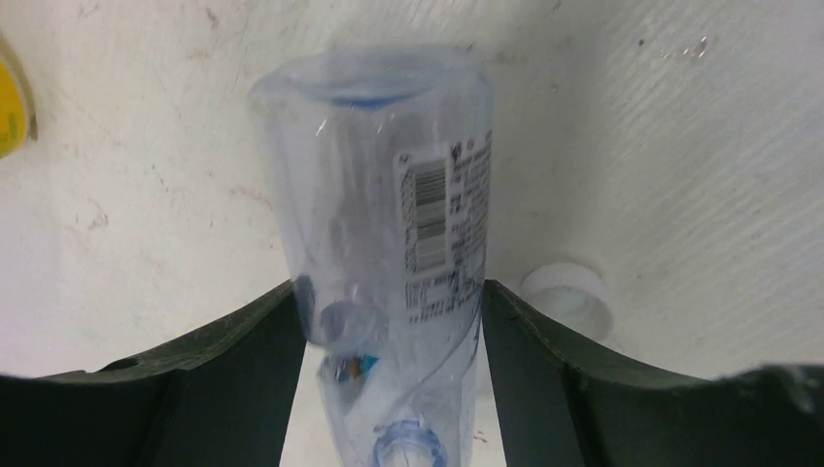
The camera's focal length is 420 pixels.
1. How far are the tips of the gripper jaws from the bottle near (373, 116) (millimetres)? Number only.
68
